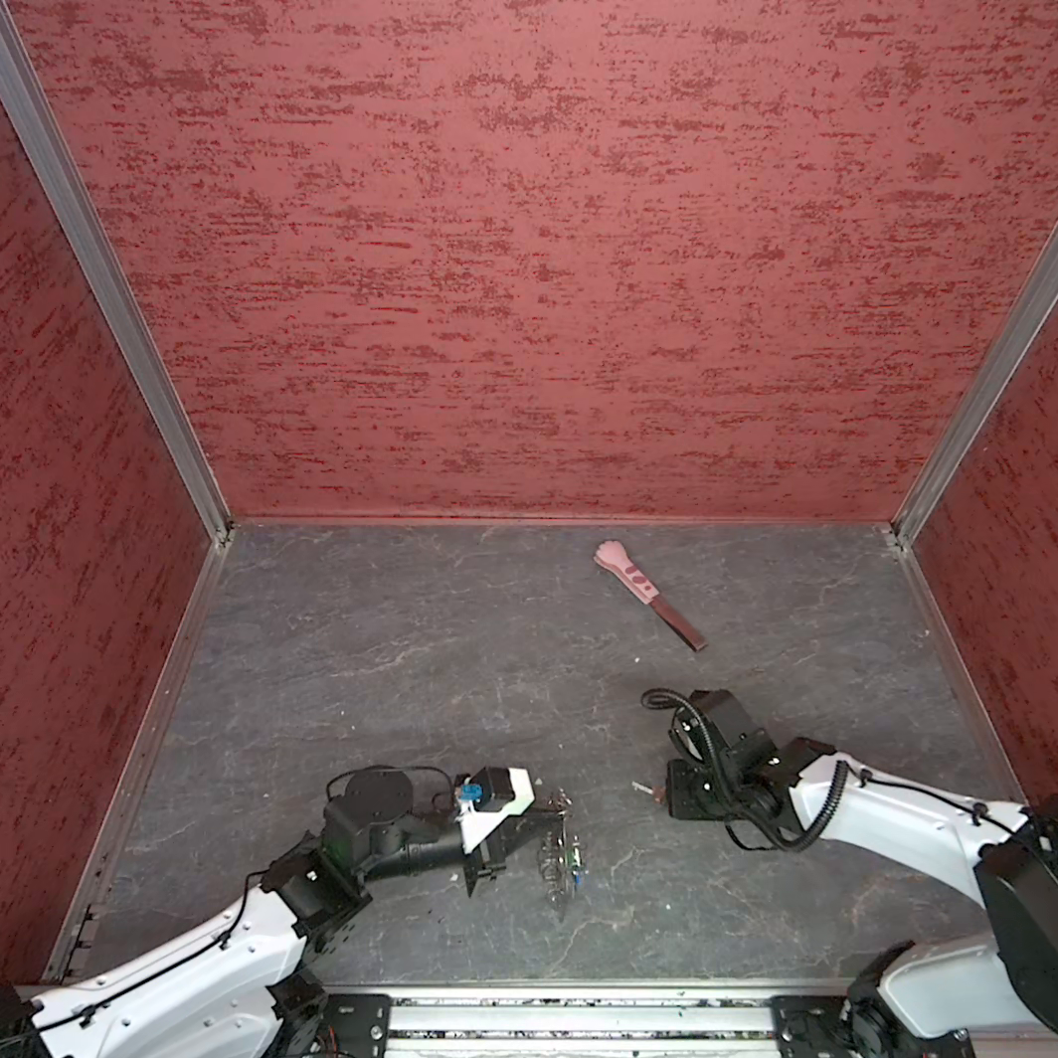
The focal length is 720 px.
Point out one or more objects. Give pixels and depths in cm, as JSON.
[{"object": "pink handled knife", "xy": [611, 555], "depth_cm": 115.5}]
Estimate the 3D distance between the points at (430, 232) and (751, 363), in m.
0.479
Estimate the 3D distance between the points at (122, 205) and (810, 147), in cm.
81.6
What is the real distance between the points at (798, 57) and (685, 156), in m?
0.139
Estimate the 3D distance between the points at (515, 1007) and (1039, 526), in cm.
89.9
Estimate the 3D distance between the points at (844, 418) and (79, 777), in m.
1.180
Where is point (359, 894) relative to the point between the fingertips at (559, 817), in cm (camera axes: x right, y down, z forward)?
-17.6, 3.5, -10.0
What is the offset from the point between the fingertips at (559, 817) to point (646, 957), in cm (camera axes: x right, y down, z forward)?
10.1, 18.1, 8.1
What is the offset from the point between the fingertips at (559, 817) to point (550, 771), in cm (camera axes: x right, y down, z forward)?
-0.3, 0.9, 22.4
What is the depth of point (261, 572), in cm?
117.5
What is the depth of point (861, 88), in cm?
77.4
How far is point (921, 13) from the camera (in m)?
0.724
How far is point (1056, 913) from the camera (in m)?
0.438
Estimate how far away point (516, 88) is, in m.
0.767
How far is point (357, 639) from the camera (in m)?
1.083
